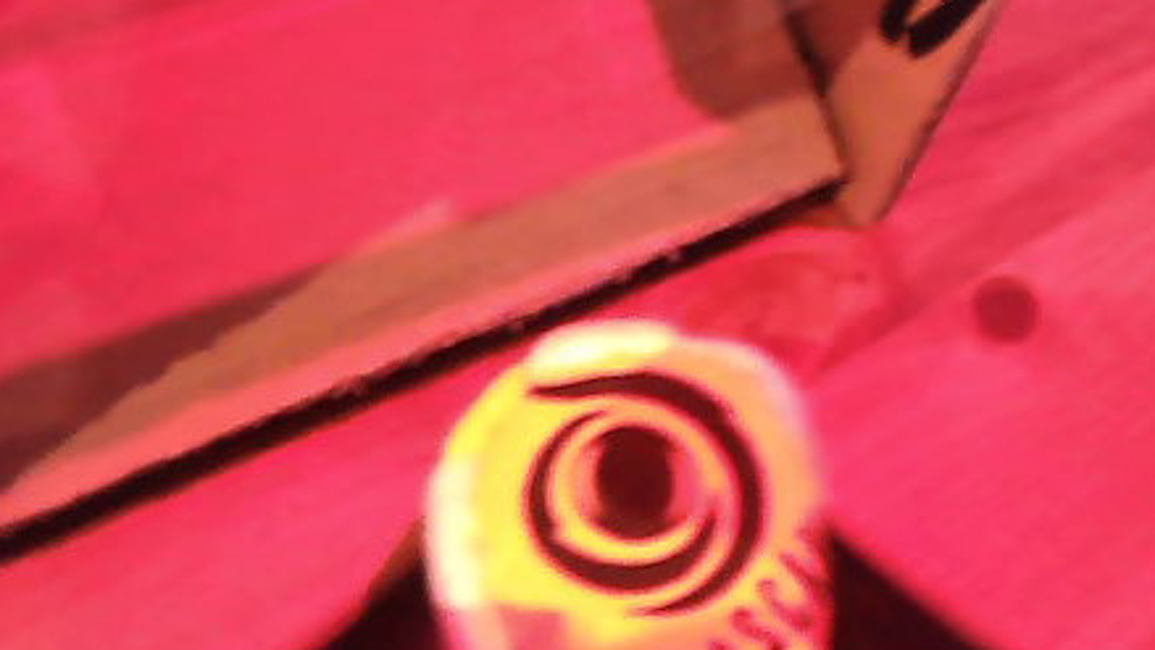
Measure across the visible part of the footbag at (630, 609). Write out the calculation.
Physical span ≈ 3.2 cm
Endpoints: (438, 619), (830, 599)
Span in pixels = sqrt((830 - 438)^2 + (619 - 599)^2) = 393 px
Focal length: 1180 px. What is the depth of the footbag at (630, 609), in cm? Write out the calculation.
Distance = focal length * physical span / span in pixels = 1180 * 3.2 / 393 = 9.6 cm
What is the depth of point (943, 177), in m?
0.193
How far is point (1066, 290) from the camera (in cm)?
18.3
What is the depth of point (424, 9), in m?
0.158
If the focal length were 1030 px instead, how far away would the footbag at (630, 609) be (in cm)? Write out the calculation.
Distance = focal length * physical span / span in pixels = 1030 * 3.2 / 393 = 8.4 cm
